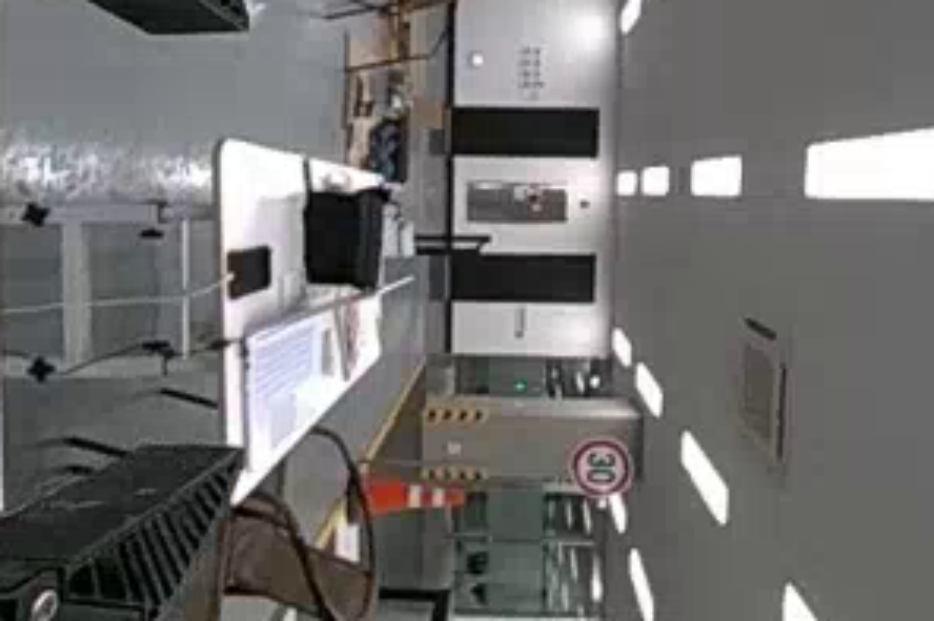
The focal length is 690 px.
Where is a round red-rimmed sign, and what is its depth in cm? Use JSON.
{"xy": [601, 458], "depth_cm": 528.4}
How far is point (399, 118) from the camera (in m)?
5.689
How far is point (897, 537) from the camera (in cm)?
273.9
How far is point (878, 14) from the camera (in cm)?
292.2
